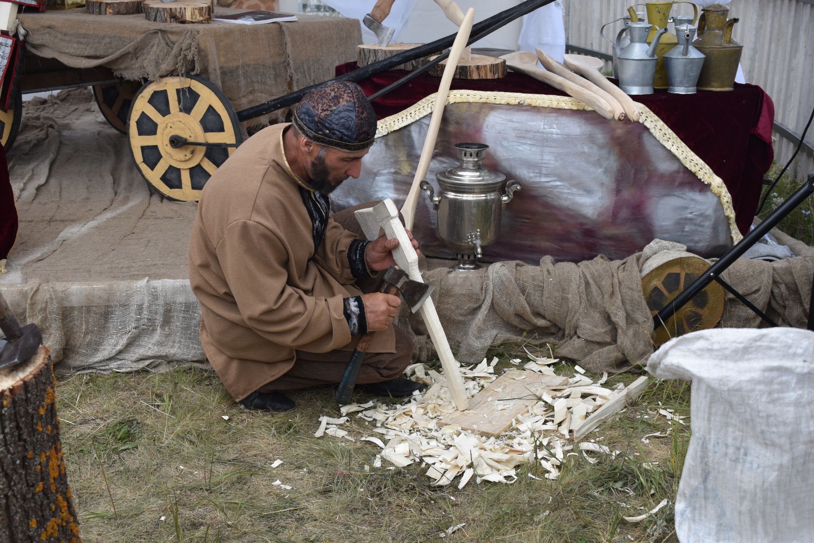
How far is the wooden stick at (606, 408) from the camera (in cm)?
268.4
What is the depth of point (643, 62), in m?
3.445
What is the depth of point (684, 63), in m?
3.436
